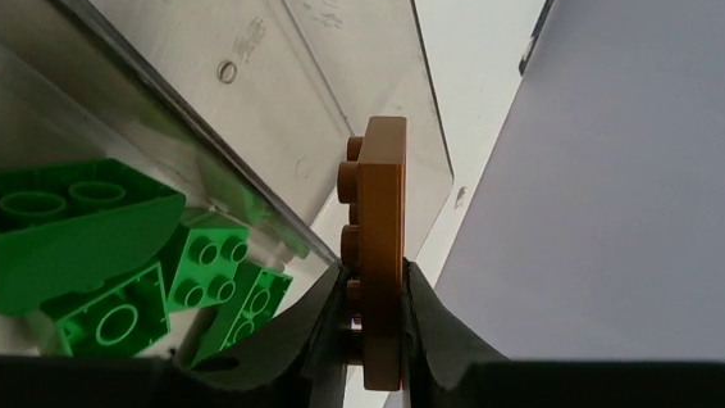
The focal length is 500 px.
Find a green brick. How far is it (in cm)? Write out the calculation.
Pixel: (206, 249)
Opposite edges: (185, 308), (216, 213)
Apparent size = √((216 − 185)² + (308 − 213)²) = 100 px
True size ≈ 3.6 cm
Depth = focal length × true size ÷ apparent size = 500 × 3.6 ÷ 100 = 18.0 cm
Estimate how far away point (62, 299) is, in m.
0.130
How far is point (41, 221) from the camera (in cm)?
11.1
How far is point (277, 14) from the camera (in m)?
0.189
